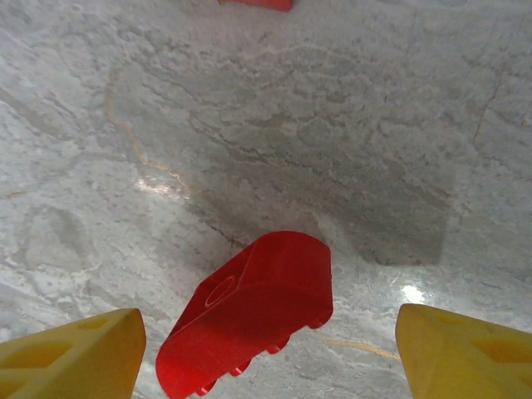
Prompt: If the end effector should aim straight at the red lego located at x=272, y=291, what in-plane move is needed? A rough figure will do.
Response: right 0 mm, then up 15 mm

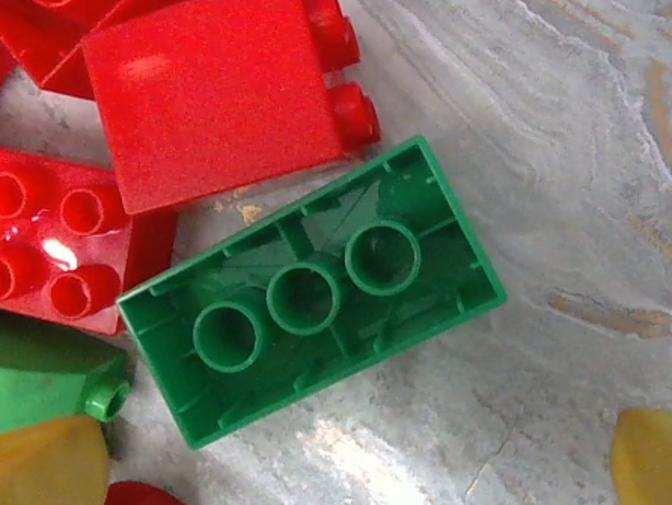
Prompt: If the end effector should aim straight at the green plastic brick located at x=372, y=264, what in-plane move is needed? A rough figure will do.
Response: right 3 mm, then up 16 mm

